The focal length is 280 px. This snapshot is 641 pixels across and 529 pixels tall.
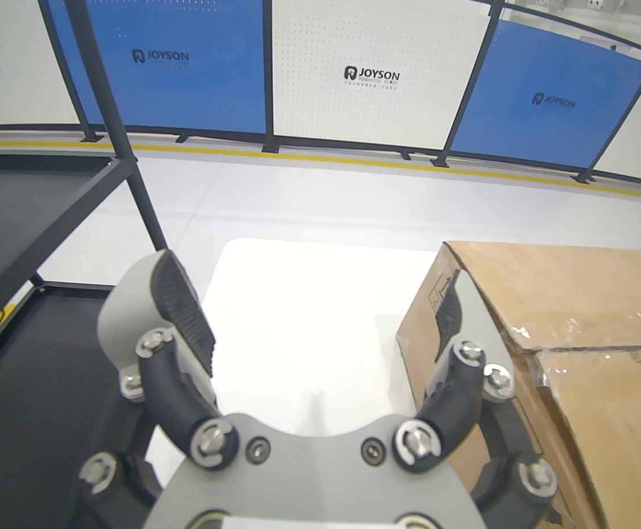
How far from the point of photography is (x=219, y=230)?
4.846 ft

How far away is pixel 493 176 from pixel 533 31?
105.8 centimetres

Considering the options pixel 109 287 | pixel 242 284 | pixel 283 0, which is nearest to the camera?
pixel 242 284

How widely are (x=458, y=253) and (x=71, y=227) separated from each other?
43.5 centimetres

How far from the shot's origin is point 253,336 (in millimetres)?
342

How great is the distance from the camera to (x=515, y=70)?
188.8 cm

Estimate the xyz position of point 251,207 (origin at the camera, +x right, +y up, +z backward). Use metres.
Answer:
(-0.421, 0.351, -1.662)

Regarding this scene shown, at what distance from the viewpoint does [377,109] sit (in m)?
2.08

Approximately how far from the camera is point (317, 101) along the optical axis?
202.5 centimetres

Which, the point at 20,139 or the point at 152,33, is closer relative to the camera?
the point at 152,33

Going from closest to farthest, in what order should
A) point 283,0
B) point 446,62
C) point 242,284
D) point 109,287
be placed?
point 242,284, point 109,287, point 283,0, point 446,62

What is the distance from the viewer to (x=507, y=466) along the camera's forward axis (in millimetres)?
67

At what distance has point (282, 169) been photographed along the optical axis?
6.714 feet

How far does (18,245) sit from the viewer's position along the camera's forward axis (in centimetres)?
26.2

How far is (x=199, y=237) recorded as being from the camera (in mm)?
1420

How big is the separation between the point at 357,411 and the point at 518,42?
2.63 m

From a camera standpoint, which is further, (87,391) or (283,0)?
(283,0)

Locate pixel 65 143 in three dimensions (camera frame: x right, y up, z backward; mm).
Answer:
(-2019, 955, -1989)

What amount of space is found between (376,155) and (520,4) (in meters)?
1.60

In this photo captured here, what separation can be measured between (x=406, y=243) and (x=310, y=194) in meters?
0.71

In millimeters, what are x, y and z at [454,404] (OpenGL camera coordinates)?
(34, -36, -69)

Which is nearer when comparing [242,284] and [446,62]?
[242,284]

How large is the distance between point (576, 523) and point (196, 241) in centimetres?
151.0
